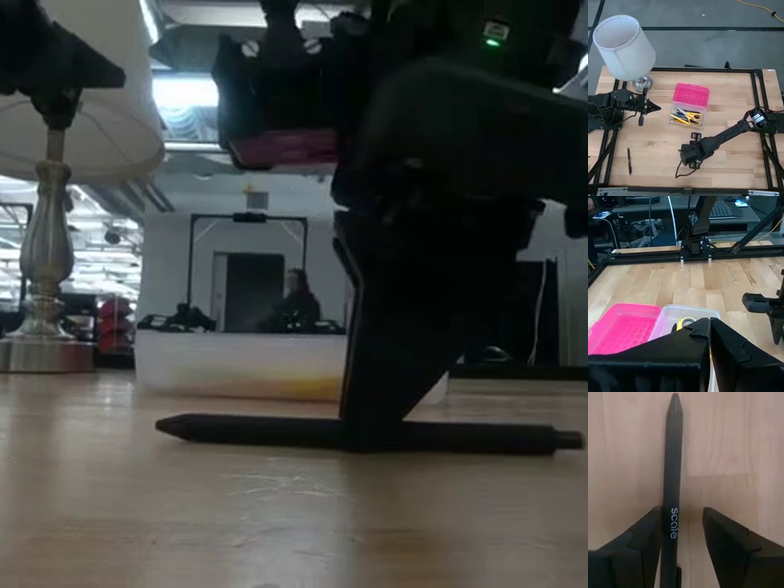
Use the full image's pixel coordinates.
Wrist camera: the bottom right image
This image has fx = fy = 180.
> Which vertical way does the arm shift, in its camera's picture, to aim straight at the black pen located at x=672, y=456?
Up
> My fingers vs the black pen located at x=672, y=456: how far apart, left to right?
Left 0.6 centimeters
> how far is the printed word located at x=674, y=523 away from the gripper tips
1.6 centimeters
